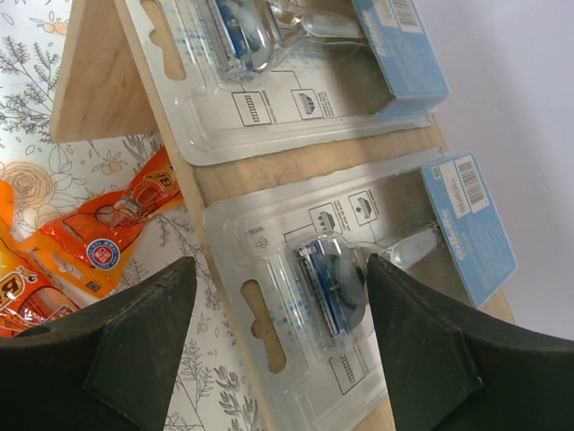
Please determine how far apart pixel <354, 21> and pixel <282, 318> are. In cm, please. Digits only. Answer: 15.7
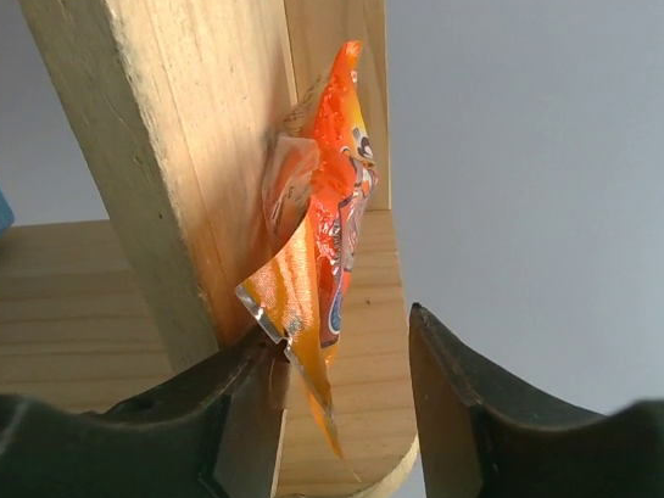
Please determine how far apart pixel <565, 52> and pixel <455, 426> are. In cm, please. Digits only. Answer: 41.5
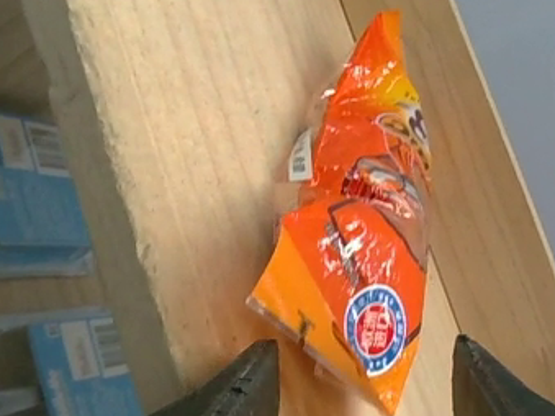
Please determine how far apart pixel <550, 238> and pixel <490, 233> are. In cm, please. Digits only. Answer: 17.1
